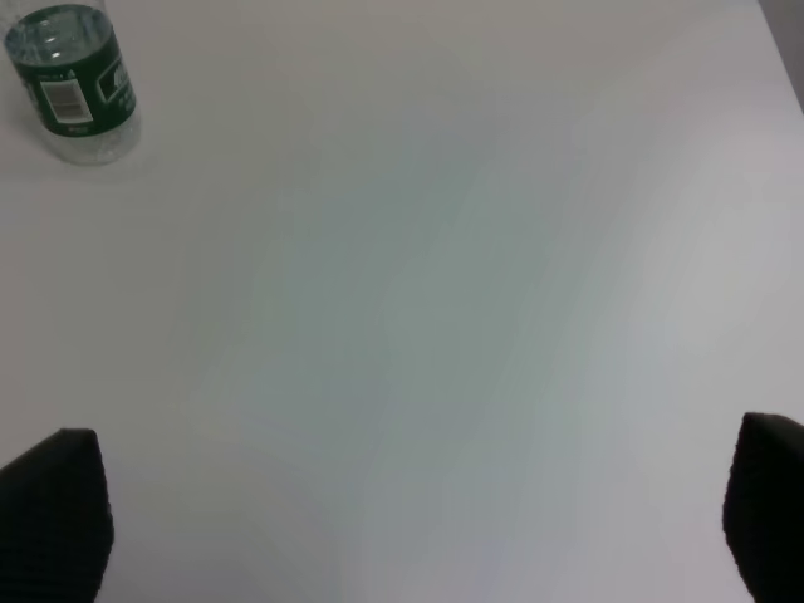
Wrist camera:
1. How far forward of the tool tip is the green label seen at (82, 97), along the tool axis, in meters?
0.299 m.
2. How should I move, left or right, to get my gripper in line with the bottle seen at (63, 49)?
I'd say left.
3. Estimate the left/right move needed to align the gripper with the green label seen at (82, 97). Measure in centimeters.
Maybe 15.4 cm left.
